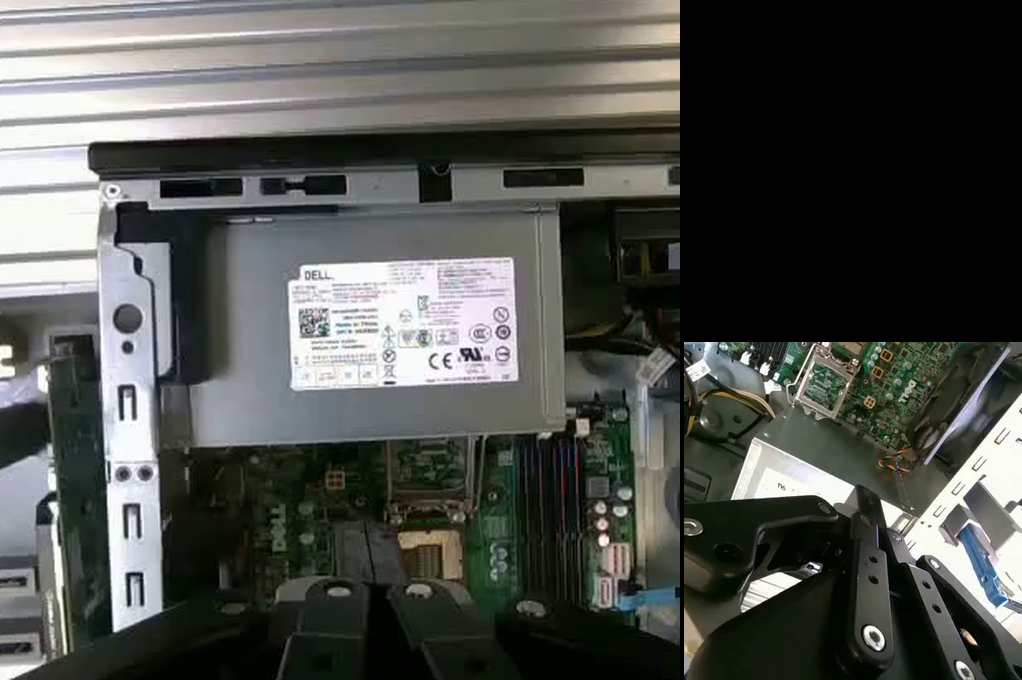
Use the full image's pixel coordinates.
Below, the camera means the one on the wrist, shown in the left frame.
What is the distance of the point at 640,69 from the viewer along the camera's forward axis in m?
0.377

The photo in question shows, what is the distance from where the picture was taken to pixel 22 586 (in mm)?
347

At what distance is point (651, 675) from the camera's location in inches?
3.48

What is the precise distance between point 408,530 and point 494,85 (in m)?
0.258

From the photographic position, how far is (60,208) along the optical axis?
1.216 feet

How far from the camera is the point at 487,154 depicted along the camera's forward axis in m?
0.214

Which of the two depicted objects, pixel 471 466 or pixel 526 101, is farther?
pixel 526 101

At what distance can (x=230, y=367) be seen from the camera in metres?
0.221

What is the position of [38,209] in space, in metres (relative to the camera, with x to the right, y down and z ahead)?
(-0.174, -0.075, 0.370)

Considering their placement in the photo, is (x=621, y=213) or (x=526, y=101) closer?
(x=621, y=213)

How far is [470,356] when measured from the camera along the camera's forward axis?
225 millimetres

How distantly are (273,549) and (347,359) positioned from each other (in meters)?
0.185

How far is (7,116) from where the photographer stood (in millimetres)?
369

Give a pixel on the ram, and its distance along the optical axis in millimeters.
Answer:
[549,517], 367 millimeters

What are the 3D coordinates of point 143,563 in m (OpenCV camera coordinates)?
(-0.062, 0.071, 0.205)

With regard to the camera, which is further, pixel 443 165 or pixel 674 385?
pixel 674 385

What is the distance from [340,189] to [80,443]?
193mm

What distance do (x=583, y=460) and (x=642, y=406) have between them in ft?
0.165
